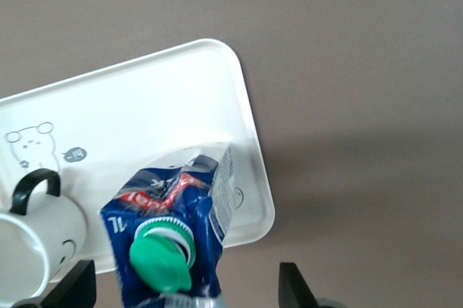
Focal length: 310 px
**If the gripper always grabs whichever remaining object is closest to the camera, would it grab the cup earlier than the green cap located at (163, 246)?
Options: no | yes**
no

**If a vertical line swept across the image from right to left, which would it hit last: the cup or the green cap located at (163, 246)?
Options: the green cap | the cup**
the cup

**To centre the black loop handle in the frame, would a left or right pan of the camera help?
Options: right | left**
left

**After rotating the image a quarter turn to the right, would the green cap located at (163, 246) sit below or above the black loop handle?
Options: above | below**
below

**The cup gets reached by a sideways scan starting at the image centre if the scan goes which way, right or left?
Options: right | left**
left

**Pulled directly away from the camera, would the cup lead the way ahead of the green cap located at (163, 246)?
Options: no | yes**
yes

